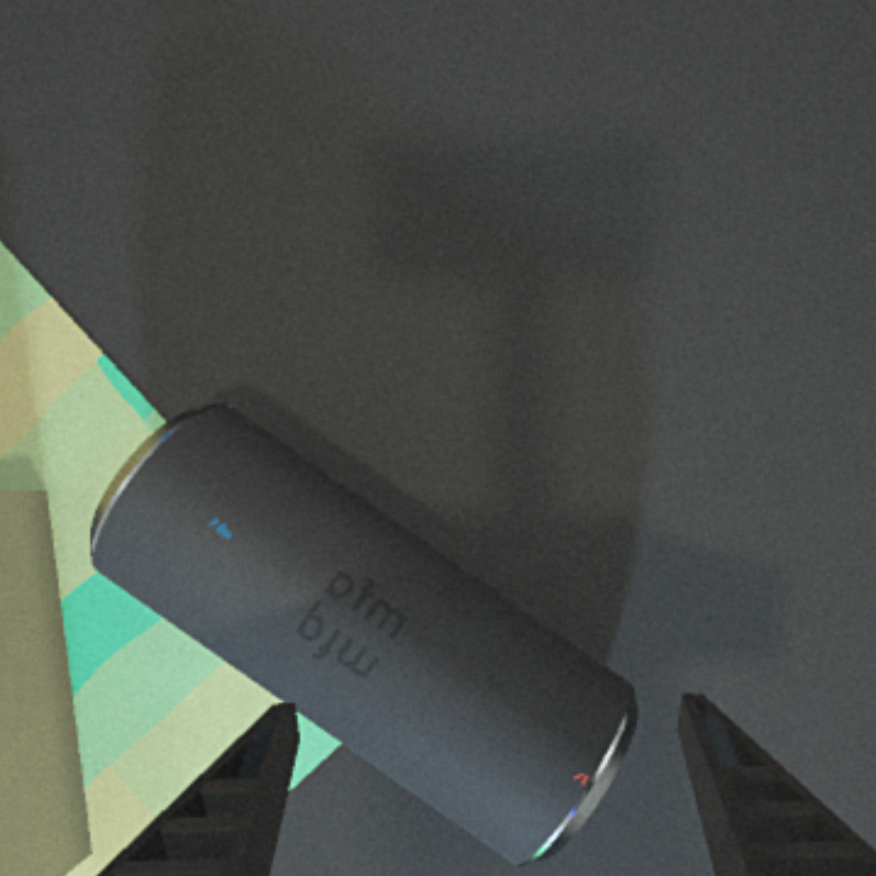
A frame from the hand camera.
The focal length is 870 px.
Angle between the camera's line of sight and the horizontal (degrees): 82
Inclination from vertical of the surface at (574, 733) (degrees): 61
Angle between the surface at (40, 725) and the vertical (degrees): 0
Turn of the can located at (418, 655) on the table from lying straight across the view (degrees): 35
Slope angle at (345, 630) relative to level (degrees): 6
